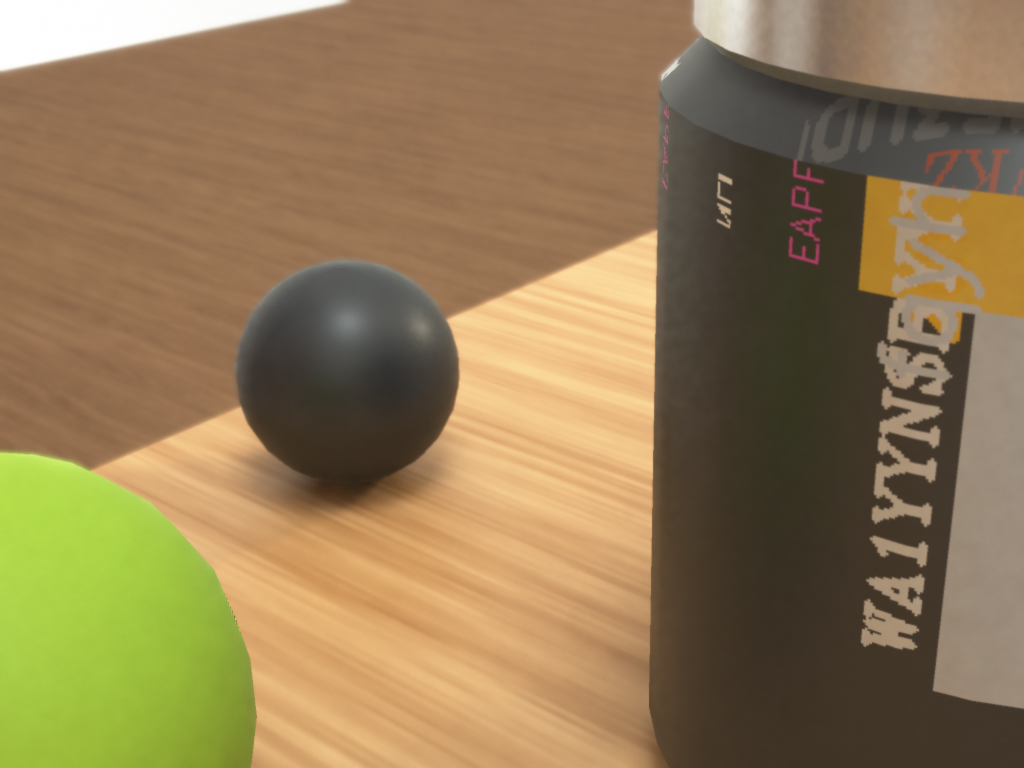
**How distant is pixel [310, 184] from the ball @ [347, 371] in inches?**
Approximately 129.1 in.

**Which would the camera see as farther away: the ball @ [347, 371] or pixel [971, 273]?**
That's the ball @ [347, 371].

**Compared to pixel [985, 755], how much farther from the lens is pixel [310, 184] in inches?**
My estimate is 130.5 in.

